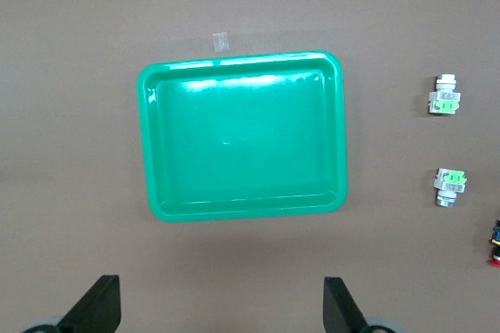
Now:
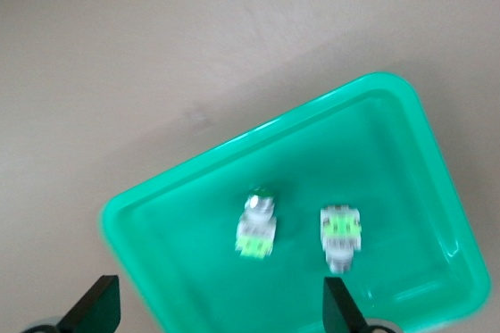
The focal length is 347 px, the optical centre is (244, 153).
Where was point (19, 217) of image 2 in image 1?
[73, 52]
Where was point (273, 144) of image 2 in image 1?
[255, 66]
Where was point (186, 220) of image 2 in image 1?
[184, 93]
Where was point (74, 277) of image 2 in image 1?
[90, 107]
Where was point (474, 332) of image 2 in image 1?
[326, 230]
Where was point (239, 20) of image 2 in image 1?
out of view
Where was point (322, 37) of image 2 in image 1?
[303, 19]
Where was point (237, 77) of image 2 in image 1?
[250, 21]
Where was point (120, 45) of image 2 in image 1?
out of view
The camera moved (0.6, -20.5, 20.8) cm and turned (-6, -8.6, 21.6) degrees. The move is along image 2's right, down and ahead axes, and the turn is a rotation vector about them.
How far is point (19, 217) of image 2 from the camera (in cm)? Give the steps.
Same point in image 1: (73, 52)
Lens distortion: small
With the camera's turn undone = (73, 52) rotated by (6, 8.6, -21.6) degrees = (99, 79)
Shift in y = 79 - 217 = -138 px
Pixels from centre = 79 - 153 = -74 px
Depth = (focal length * move down - pixels from centre * move ahead) / shift = (347 * (-20.5) - (-74) * 20.8) / (-138) = (-7113.5 - (-1539.2)) / (-138) = -5574.3 / (-138) = 40.4 cm
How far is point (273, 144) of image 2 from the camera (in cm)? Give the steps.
Same point in image 1: (255, 66)
Lens distortion: small
With the camera's turn undone = (255, 66) rotated by (6, 8.6, -21.6) degrees = (266, 18)
Shift in y = 18 - 144 = -126 px
Pixels from centre = 18 - 153 = -135 px
Depth = (focal length * move down - pixels from centre * move ahead) / shift = (347 * (-20.5) - (-135) * 20.8) / (-126) = (-7113.5 - (-2808)) / (-126) = -4305.5 / (-126) = 34.2 cm
